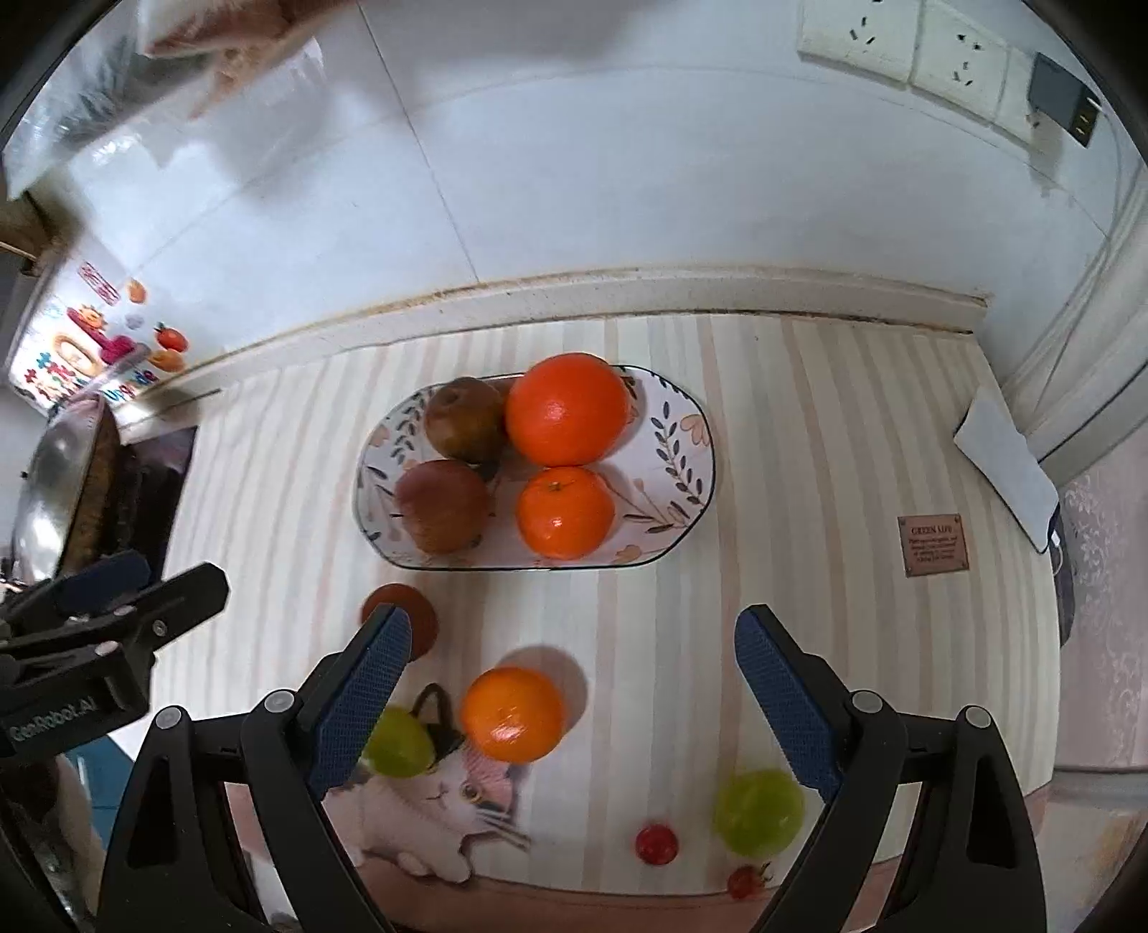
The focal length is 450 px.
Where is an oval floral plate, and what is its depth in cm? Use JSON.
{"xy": [659, 471], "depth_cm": 31.6}
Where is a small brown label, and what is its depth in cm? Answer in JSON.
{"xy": [930, 542], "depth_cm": 26.4}
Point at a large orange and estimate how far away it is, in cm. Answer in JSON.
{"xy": [564, 513], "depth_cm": 26.4}
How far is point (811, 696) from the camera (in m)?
0.070
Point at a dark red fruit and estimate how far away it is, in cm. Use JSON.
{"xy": [655, 843], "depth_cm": 20.6}
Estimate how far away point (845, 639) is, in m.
0.254
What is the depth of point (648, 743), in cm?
25.2
